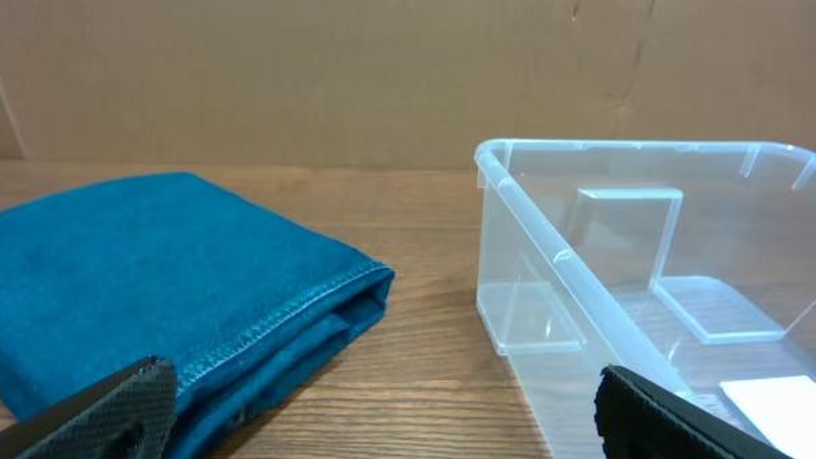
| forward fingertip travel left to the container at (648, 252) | 10 inches |
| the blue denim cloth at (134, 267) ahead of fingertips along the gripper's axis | 8 inches |
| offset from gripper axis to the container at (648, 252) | 9 inches to the right, 4 inches down |
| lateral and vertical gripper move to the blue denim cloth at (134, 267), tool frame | 7 inches to the left, 4 inches down |
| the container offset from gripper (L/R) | 9 inches to the right |
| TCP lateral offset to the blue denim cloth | 7 inches to the left |
